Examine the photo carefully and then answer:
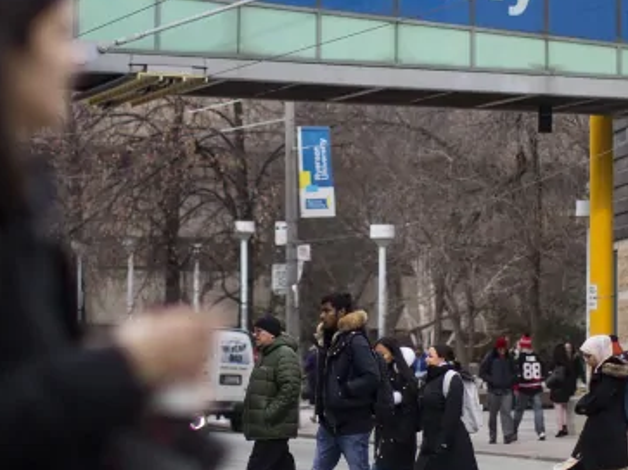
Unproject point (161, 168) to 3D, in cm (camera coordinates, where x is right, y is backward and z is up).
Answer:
(-359, -5075, 157)

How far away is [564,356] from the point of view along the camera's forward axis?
38.1 metres

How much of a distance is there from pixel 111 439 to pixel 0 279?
0.24 metres

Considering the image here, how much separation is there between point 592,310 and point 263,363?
22.0m

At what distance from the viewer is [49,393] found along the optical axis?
2.56 metres

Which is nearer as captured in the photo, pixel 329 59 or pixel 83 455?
pixel 83 455

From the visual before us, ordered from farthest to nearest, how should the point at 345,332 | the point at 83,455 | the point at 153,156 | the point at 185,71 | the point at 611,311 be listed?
the point at 153,156 → the point at 611,311 → the point at 185,71 → the point at 345,332 → the point at 83,455

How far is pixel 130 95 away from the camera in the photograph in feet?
95.7

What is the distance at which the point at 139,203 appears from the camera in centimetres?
5221

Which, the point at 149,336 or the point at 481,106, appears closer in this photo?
the point at 149,336

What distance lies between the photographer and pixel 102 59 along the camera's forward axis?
2935 centimetres

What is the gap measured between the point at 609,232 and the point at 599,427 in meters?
21.0

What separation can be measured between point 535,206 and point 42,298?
169 feet

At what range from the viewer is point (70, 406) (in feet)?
8.42

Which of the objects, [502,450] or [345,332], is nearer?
[345,332]

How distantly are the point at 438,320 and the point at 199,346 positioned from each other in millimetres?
57500

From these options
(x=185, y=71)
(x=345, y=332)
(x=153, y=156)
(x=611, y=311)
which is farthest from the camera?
(x=153, y=156)

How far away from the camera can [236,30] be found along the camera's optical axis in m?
30.7

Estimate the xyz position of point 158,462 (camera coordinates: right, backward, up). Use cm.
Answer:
(-20, -272, -29)

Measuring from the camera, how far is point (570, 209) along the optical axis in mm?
55325

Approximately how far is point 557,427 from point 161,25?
11722mm

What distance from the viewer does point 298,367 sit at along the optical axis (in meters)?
15.5

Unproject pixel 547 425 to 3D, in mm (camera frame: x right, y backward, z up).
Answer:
(4486, -41506, -3671)
